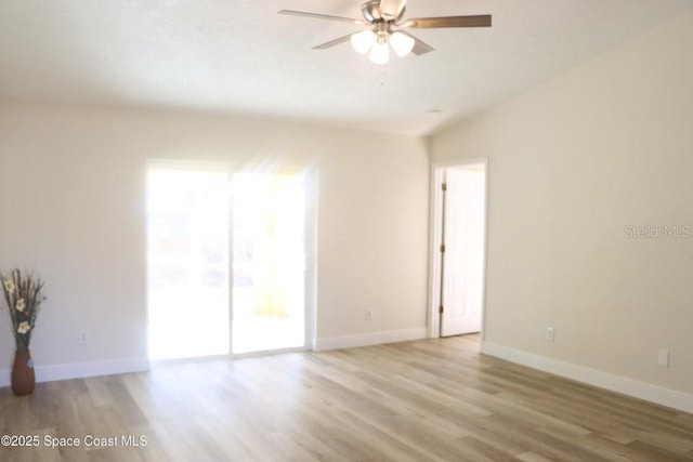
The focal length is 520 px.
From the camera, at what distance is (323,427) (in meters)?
3.59

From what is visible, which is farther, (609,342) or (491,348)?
(491,348)

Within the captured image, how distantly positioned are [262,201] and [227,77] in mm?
1624

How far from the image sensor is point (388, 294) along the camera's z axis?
6.26 metres

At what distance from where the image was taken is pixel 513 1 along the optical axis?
3.49m

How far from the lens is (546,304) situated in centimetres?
512

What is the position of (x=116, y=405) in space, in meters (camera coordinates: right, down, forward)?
(-1.78, 1.35, 4.00)

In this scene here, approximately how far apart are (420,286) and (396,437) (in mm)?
3200

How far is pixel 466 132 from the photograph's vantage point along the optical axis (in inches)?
236

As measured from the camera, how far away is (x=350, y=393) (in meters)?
4.35

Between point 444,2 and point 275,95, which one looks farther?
point 275,95

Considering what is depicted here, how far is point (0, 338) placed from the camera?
14.4 ft

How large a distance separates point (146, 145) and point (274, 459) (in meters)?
3.18

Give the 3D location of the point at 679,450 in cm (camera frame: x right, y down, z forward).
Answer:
(214, 141, 332)

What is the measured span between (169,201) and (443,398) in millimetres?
3178

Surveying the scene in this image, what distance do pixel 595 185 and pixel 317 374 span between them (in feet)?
10.1

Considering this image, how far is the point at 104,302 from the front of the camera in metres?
4.78

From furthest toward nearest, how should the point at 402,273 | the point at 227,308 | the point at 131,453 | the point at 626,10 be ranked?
the point at 402,273
the point at 227,308
the point at 626,10
the point at 131,453

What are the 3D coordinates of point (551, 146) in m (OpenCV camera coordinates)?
(2.01, -0.83, 5.06)

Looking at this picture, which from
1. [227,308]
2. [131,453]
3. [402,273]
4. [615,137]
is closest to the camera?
[131,453]

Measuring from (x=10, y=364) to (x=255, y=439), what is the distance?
252 centimetres

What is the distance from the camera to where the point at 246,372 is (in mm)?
4922

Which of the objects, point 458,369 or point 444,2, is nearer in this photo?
point 444,2
